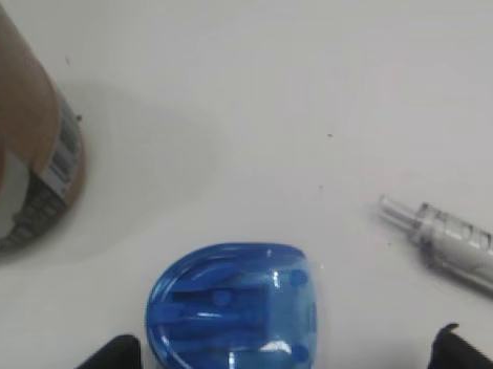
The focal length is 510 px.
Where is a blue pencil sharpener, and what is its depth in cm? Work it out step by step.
Pixel: (231, 311)
Edges: (146, 319), (315, 319)
Size in pixels = 315 - 146 = 169 px
Real size ≈ 4.2 cm
Distance from the camera = focal length · real size / size in pixels = 510 · 4.2 / 169 = 12.7 cm
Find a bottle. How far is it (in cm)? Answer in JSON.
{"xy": [9, 136], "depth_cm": 11.3}
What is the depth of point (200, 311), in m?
0.124
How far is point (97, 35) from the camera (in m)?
0.170
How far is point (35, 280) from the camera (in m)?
0.145
